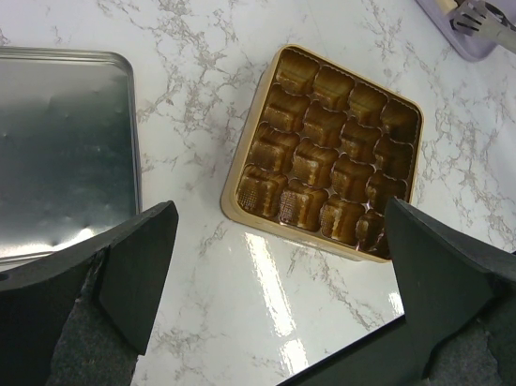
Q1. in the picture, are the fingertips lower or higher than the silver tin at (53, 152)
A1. Lower.

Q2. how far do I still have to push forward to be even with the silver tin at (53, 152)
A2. 13.2 centimeters.

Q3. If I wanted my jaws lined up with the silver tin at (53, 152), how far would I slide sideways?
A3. 20.1 centimeters to the left.

